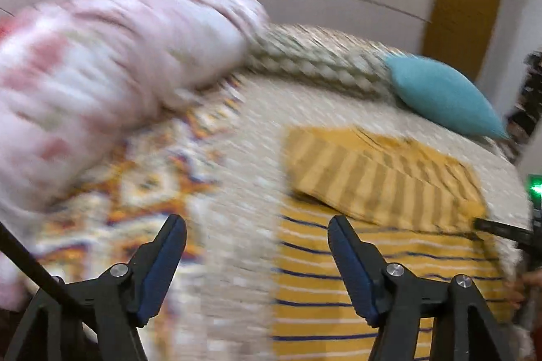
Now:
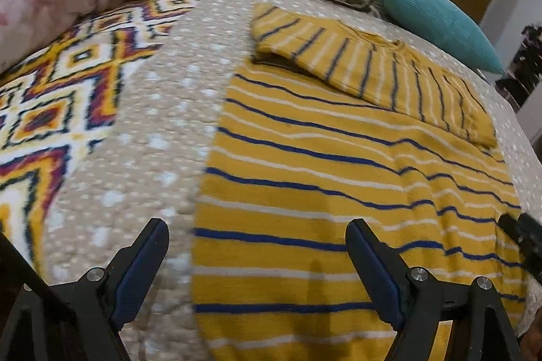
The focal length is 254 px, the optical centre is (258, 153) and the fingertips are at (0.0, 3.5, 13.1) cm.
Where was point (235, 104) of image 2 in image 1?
[285, 245]
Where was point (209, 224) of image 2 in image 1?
[280, 333]
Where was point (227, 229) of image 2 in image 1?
[291, 335]
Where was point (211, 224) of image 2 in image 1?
[281, 333]
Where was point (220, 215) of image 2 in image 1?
[285, 327]
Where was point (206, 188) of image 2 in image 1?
[275, 312]
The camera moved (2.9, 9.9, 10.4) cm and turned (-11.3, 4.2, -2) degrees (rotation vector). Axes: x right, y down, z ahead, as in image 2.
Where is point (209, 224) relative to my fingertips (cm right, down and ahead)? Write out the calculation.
Match in image 1: (280, 333)
Lens distortion: too large to triangulate
Depth ≈ 14.3 cm
Right of the camera ≈ -2.9 cm
Down from the camera ≈ 4.2 cm
From the fingertips = (right, down, depth) - fingertips = (-2.9, 4.2, 14.3) - (0.0, 3.5, 13.1) = (-2.9, 0.7, 1.2) cm
Would the fingertips close on that exact spot? maybe
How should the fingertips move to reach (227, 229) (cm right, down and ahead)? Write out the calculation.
Match in image 1: (291, 335)
Lens distortion: too large to triangulate
Depth ≈ 14.2 cm
Right of the camera ≈ -1.8 cm
Down from the camera ≈ 4.4 cm
From the fingertips = (right, down, depth) - fingertips = (-1.8, 4.4, 14.2) - (0.0, 3.5, 13.1) = (-1.8, 0.9, 1.1) cm
Would the fingertips close on that exact spot? maybe
